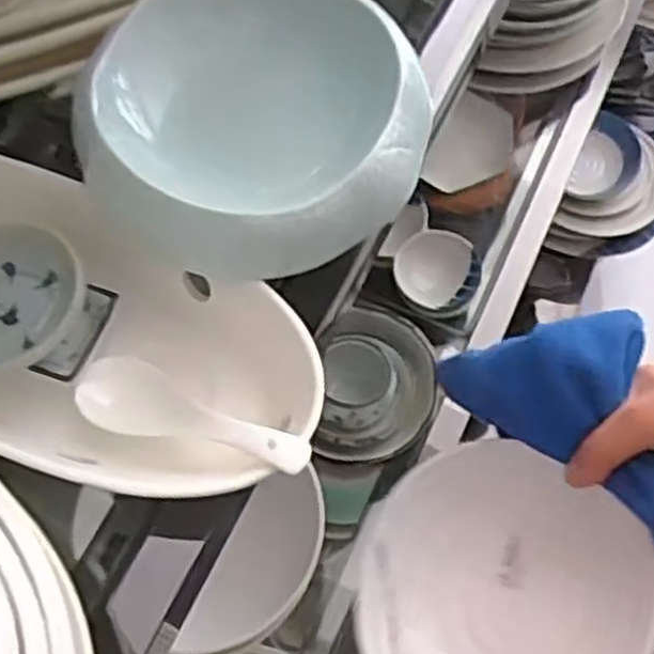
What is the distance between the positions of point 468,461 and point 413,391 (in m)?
0.226

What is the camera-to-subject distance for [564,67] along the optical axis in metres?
0.990

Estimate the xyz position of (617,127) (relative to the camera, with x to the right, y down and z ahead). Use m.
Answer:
(0.497, -0.342, 1.434)

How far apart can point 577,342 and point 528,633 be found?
182 millimetres

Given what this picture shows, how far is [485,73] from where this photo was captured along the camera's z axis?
97.0cm

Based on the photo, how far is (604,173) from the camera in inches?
55.10

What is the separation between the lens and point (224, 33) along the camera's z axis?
18.09 inches

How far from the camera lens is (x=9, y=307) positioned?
1.493ft

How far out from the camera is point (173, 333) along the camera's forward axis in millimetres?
485

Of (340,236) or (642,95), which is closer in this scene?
(340,236)

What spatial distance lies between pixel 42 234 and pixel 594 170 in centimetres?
113.1

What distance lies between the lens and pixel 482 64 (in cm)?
96.2

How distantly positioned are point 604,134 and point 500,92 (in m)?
0.509

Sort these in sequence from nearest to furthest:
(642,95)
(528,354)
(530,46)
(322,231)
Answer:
1. (322,231)
2. (528,354)
3. (530,46)
4. (642,95)

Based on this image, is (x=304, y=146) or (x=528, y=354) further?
(x=528, y=354)

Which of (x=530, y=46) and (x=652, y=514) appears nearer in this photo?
(x=652, y=514)

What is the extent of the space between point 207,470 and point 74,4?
11.96 inches

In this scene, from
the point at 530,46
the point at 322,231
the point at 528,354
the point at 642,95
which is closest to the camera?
the point at 322,231

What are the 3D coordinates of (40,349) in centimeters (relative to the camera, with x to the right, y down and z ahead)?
(-14.5, 1.1, 43.8)

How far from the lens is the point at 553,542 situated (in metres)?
0.537

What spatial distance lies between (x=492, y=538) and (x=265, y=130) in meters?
0.291

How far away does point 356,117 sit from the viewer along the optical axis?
44.8 centimetres

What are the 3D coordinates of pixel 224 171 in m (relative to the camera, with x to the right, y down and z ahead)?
(-0.052, -0.080, 0.437)
